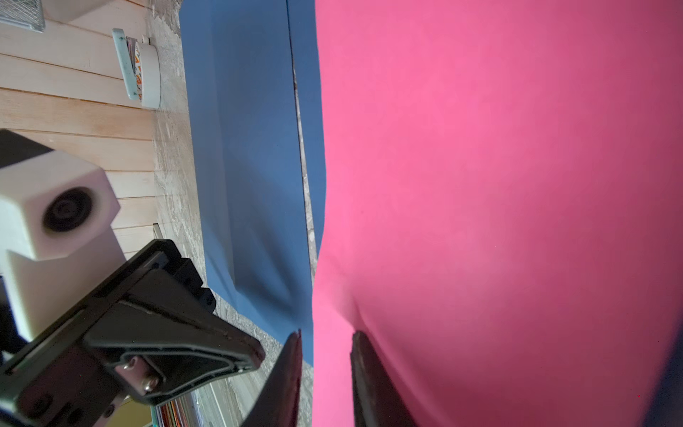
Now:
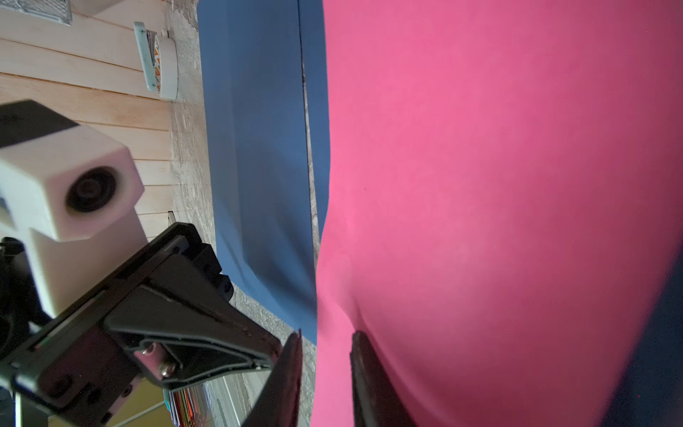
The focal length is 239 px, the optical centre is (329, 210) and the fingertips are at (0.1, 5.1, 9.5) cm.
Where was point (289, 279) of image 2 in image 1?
[270, 291]
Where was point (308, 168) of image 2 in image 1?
[302, 180]
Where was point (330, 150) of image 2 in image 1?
[327, 161]
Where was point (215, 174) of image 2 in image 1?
[201, 186]
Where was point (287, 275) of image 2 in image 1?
[268, 287]
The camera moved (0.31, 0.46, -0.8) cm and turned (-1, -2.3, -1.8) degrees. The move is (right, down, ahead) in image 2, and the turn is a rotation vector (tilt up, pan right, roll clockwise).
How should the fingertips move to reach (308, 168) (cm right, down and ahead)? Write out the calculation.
In image 1: (302, 180)
Lens distortion: small
Without the rotation = (302, 180) rotated by (1, 2.3, 1.8) degrees = (313, 175)
Shift in y = 175 - 168 = 7 px, too small to triangulate
Depth by eye ≈ 12.5 cm
Right of the camera = (x - centre x) · depth / focal length = (308 - 329) · 12.5 / 239 = -1.1 cm
Down from the camera = (y - centre y) · depth / focal length = (168 - 210) · 12.5 / 239 = -2.2 cm
From the fingertips = (right, down, depth) - fingertips = (-1.1, -2.2, 12.5) - (0.1, 5.1, 9.5) = (-1.2, -7.3, 3.0) cm
Between the fingers? no
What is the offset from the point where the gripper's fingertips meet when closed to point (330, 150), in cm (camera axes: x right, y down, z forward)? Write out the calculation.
In image 1: (327, 161)
Lens distortion: small
Without the rotation = (327, 161) rotated by (1, 2.3, 1.8) degrees = (338, 157)
Shift in x = 338 - 330 = 8 px, too small to triangulate
Depth by eye ≈ 10.4 cm
Right of the camera ≈ 0.0 cm
Down from the camera ≈ -2.4 cm
From the fingertips = (right, down, depth) - fingertips = (0.0, -2.4, 10.4) - (0.1, 5.1, 9.5) = (-0.1, -7.5, 0.9) cm
Between the fingers? no
